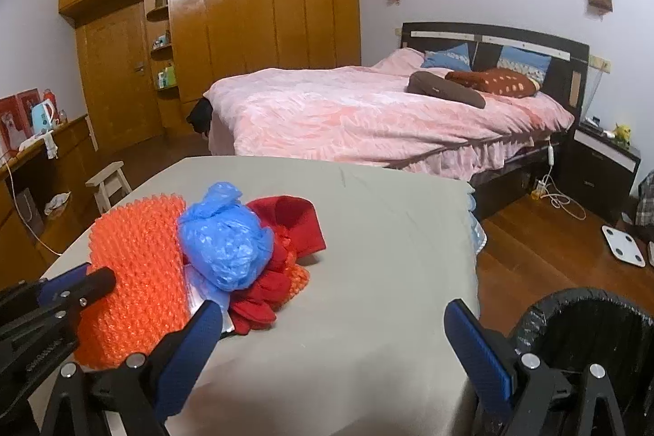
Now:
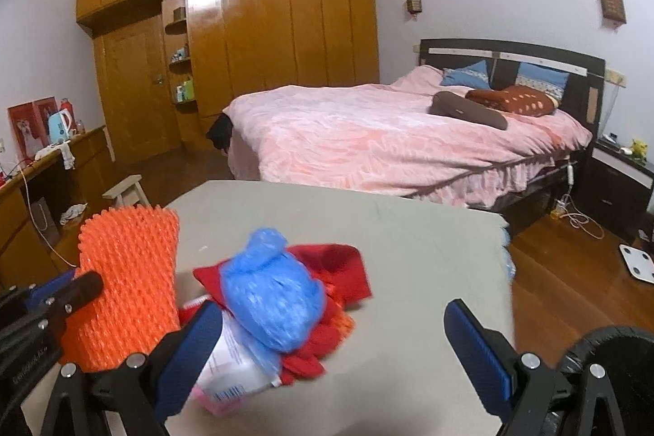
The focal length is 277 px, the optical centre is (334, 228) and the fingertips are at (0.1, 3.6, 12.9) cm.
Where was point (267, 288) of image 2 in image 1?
[217, 230]
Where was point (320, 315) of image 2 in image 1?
[267, 258]
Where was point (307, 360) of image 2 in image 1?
[258, 305]
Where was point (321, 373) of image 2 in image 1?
[274, 322]
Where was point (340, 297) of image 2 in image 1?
[294, 248]
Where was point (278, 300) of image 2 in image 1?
[226, 241]
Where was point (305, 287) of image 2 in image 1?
[254, 231]
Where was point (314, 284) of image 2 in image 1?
[263, 229]
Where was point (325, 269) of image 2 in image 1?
[282, 224]
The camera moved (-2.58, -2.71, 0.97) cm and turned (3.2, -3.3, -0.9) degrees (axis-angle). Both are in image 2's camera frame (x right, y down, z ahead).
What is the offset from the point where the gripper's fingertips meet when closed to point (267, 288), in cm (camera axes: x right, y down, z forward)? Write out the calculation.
Same point in image 1: (217, 230)
Lens distortion: small
Corrected for the turn = (217, 230) rotated by (-3.2, 3.3, 0.9) degrees = (235, 244)
Parallax in y = 244 - 288 = -44 px
Pixels from centre = 244 - 228 = 16 px
Depth = (focal length × move down - pixels from centre × move ahead) / parallax = (277 × (-2.71) - 16 × 0.97) / (-44) = (-750.67 - 15.52) / (-44) = -766.19 / (-44) = 17.4 cm
Right of the camera ≈ -4.3 cm
Down from the camera ≈ 3.9 cm
Offset = (right, down, depth) - fingertips = (-4.3, 3.9, 17.4) - (0.1, 3.6, 12.9) = (-4.4, 0.3, 4.5) cm
Would closing now pinch that exact spot? no
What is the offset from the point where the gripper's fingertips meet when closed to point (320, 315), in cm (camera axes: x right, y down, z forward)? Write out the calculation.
Same point in image 1: (267, 258)
Lens distortion: small
Corrected for the turn = (267, 258) rotated by (-3.2, 3.3, 0.9) degrees = (283, 272)
Parallax in y = 272 - 315 = -43 px
Pixels from centre = 272 - 228 = 44 px
Depth = (focal length × move down - pixels from centre × move ahead) / parallax = (277 × (-2.71) - 44 × 0.97) / (-43) = (-750.67 - 42.68) / (-43) = -793.35 / (-43) = 18.4 cm
Right of the camera ≈ -0.9 cm
Down from the camera ≈ 6.1 cm
Offset = (right, down, depth) - fingertips = (-0.9, 6.1, 18.4) - (0.1, 3.6, 12.9) = (-1.0, 2.5, 5.5) cm
Would closing now pinch that exact spot? no
